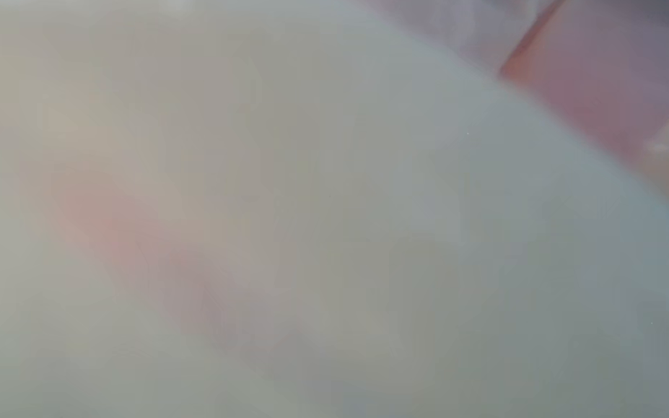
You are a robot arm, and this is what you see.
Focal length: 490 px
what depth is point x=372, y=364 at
The camera is 16.5 cm from point x=372, y=364.
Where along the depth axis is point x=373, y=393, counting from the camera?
It's roughly 16.4 cm from the lens.
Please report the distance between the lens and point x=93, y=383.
Somewhere near 14.4 cm.
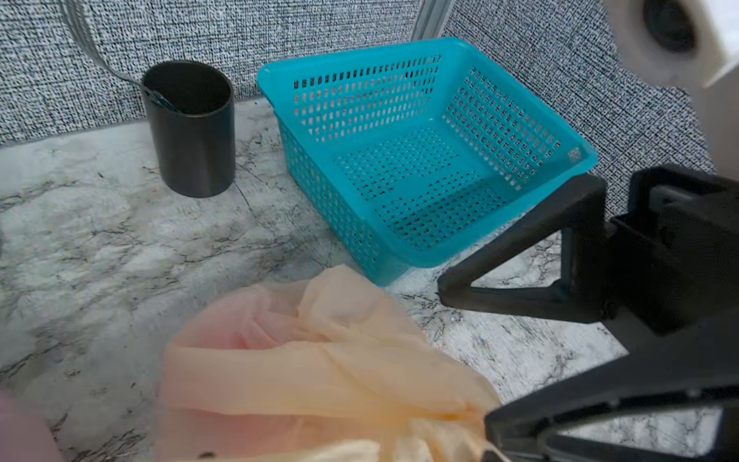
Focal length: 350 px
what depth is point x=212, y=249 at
The camera is 33.2 cm from point x=212, y=249.
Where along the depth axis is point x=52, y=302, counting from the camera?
It's roughly 25.8 cm from the lens.
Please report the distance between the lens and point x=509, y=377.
Somewhere near 35.3 cm.
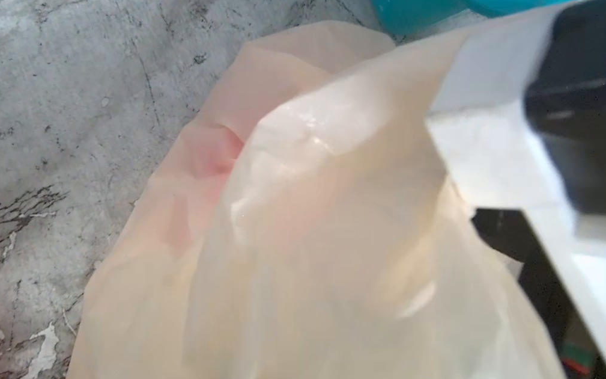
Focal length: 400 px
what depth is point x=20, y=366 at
The camera is 19.4 cm from point x=20, y=366.
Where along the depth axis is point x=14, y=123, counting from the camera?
It's roughly 19.8 cm from the lens.
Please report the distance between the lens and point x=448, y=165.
Somewhere near 7.6 cm.
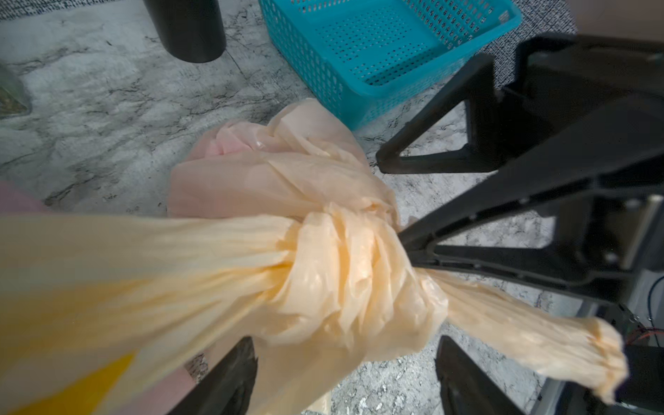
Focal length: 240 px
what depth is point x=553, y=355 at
The camera is 8.7 cm from point x=553, y=355.
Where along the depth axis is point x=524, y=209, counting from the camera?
It's roughly 6.9 cm from the lens.
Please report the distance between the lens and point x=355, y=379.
Somewhere near 22.6 cm.
